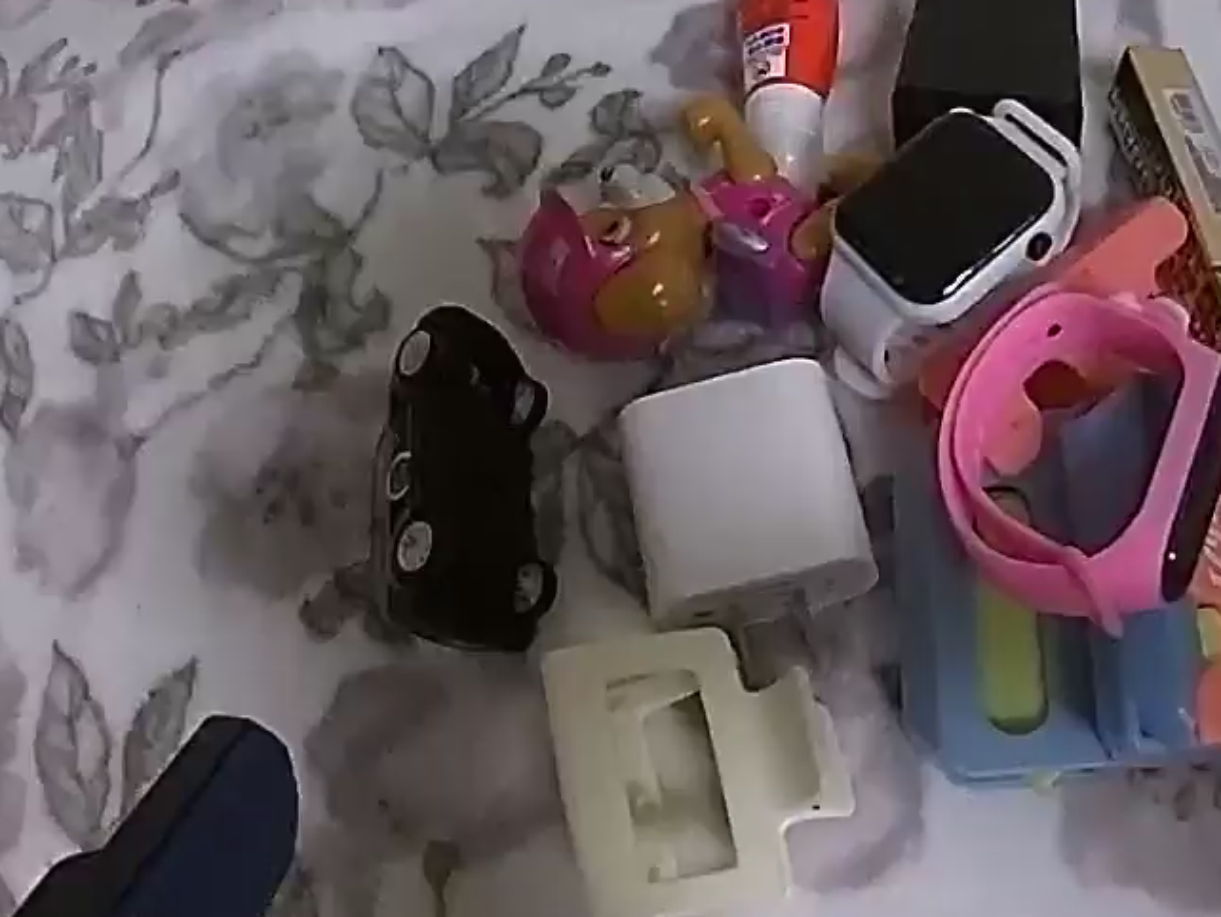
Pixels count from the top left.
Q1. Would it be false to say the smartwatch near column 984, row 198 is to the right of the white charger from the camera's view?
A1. No.

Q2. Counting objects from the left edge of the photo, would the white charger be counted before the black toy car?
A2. No.

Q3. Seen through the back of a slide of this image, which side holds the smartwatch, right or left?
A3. Left.

